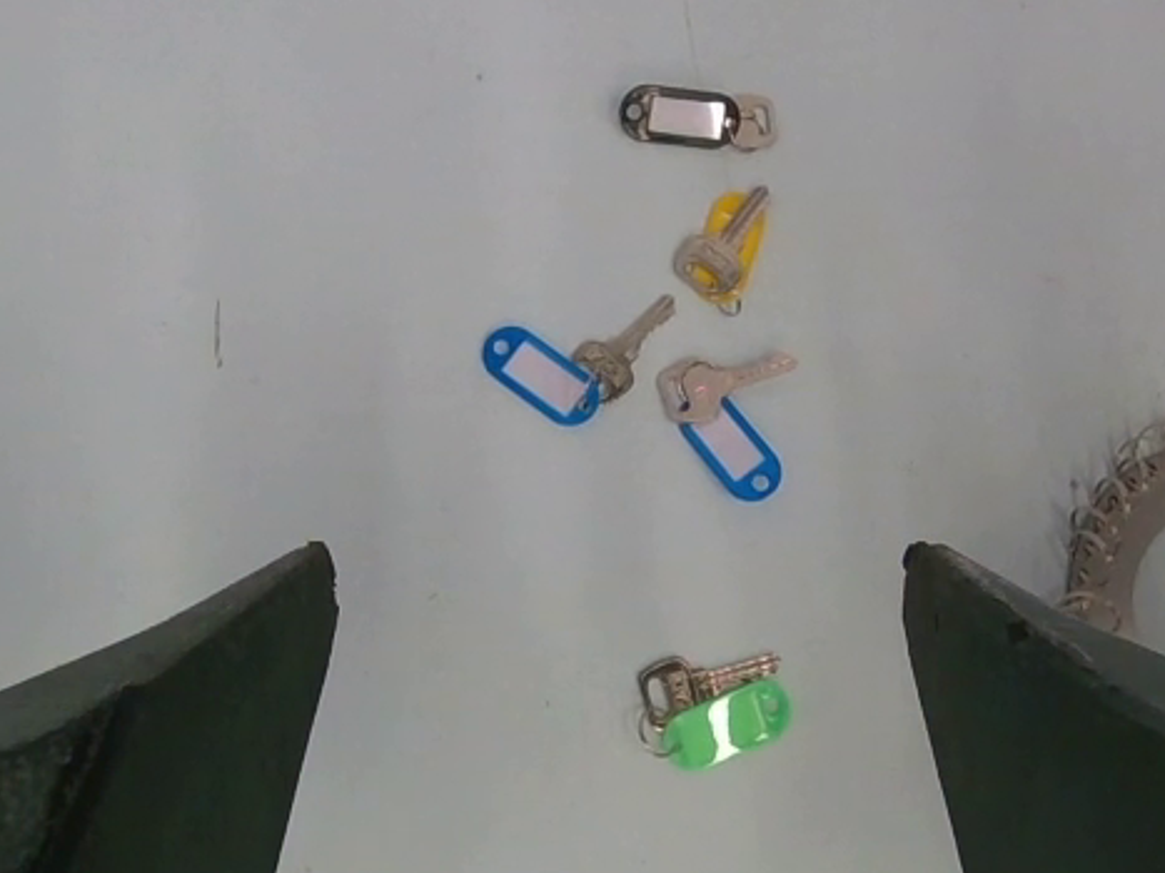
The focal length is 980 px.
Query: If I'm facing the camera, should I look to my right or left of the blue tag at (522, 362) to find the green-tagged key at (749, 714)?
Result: left
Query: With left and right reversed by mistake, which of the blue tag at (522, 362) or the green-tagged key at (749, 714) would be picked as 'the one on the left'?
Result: the green-tagged key
